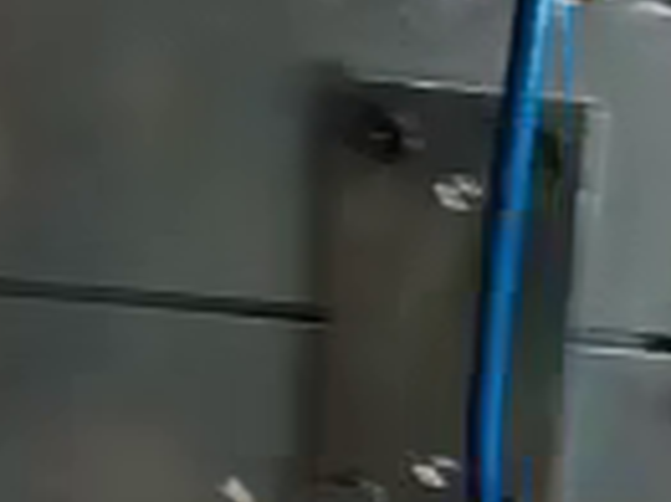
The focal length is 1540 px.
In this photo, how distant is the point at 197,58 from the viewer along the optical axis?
0.30 metres

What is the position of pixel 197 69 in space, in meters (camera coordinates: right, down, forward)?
(-0.026, -0.034, 0.301)

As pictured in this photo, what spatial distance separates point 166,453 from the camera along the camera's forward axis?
32.4 cm

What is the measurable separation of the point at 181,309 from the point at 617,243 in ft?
0.29

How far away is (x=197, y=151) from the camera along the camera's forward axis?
1.001 feet

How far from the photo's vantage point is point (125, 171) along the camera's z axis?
1.007 feet

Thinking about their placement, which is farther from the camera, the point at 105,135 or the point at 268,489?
the point at 268,489

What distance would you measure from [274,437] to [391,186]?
0.06 metres

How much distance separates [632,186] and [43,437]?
0.429 ft

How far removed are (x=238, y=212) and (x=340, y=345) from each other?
0.109 ft

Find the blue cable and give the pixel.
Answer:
(519, 233)

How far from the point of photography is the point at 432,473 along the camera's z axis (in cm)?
31.8

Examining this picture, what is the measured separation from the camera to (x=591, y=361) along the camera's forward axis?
12.32 inches

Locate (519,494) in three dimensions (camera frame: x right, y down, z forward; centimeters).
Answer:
(3.8, 5.1, 31.8)

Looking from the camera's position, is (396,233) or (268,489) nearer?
(396,233)

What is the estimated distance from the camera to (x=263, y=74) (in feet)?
0.98

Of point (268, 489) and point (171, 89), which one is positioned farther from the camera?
point (268, 489)

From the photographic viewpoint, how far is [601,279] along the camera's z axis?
308 mm
